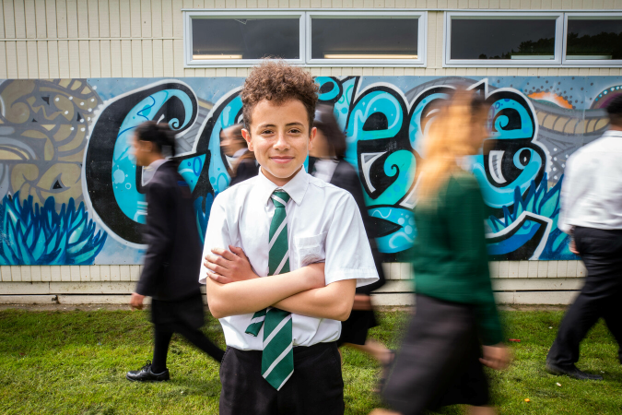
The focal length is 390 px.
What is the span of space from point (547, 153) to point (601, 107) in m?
0.85

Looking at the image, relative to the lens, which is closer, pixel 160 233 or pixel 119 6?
pixel 160 233

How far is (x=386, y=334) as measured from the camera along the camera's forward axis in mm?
3971

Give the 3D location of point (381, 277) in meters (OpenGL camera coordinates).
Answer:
(0.48, -0.47, -2.65)

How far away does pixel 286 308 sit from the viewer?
4.25ft

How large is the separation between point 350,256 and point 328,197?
0.22m

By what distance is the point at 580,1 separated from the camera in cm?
477

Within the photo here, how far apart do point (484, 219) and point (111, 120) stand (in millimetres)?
4661

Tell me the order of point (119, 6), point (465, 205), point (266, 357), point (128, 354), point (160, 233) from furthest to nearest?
1. point (119, 6)
2. point (128, 354)
3. point (160, 233)
4. point (465, 205)
5. point (266, 357)

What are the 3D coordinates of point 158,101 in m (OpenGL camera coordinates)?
(-1.88, 1.31, -4.83)

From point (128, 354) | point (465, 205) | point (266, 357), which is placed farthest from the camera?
point (128, 354)

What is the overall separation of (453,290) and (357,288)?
101cm

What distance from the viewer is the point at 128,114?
4.84 metres

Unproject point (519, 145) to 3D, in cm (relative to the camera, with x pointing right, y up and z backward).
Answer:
(260, 78, -487)

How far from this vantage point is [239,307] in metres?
1.27

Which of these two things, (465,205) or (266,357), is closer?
(266,357)

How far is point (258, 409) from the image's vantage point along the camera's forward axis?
135 centimetres

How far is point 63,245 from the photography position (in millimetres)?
4910

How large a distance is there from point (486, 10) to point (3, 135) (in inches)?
242

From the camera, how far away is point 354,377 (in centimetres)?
313

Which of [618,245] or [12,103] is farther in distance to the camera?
[12,103]

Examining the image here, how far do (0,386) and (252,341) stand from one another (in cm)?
290

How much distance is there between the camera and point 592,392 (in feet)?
9.43
